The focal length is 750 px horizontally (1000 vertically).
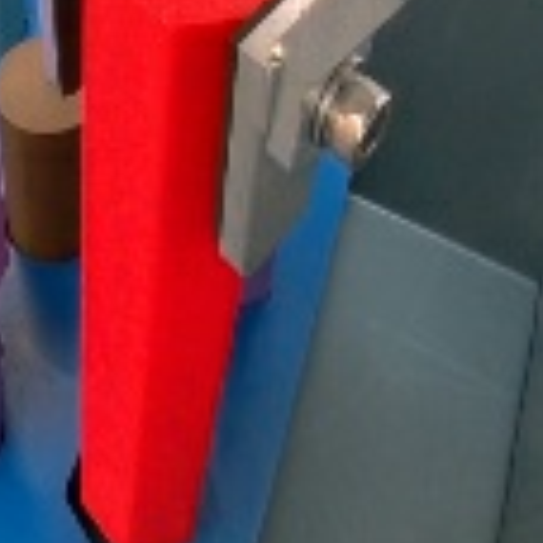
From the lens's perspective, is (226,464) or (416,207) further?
(416,207)

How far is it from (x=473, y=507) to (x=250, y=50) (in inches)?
9.37

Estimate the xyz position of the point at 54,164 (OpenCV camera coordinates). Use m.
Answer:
(-0.074, -0.028, 0.248)

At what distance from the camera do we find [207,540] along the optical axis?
0.234 meters

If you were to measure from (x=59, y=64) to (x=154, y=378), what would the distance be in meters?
0.058

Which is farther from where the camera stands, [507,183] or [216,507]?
[507,183]

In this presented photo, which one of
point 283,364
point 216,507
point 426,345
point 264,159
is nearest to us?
point 264,159

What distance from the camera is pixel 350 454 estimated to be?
1.042 ft

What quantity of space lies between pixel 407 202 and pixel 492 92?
0.188 ft

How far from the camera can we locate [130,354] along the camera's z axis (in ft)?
0.546

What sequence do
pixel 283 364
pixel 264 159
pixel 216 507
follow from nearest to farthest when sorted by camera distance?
pixel 264 159, pixel 216 507, pixel 283 364

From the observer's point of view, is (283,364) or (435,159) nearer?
(283,364)

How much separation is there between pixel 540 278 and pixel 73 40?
11.46 inches

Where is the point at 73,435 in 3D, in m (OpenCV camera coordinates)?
(-0.066, 0.042, 0.243)

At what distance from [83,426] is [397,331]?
0.612 ft

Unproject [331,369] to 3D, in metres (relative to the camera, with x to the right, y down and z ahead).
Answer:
(0.025, 0.032, 0.337)

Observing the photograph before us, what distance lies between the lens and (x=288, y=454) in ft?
1.024

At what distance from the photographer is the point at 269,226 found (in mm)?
141

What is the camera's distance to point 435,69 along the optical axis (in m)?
0.356

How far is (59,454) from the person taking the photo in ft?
0.782

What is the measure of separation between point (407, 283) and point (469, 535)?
9.6 cm

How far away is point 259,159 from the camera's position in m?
0.127

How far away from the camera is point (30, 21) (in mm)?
356
